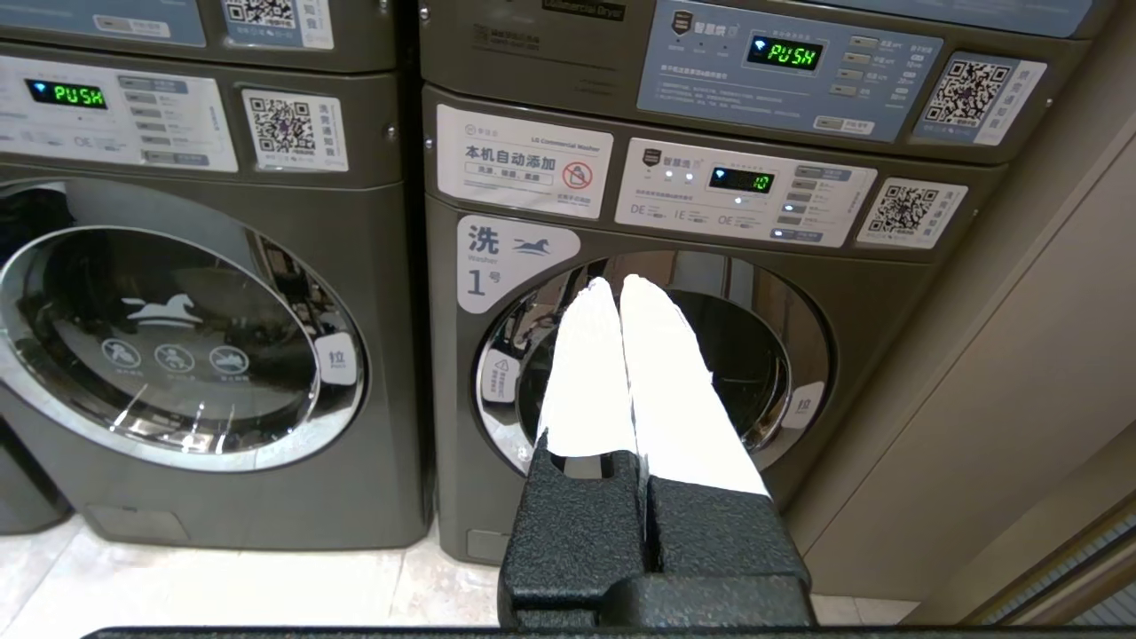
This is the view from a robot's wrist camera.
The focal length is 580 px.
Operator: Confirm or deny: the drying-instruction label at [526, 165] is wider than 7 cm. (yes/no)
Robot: yes
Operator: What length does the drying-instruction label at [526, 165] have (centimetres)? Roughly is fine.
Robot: 19 cm
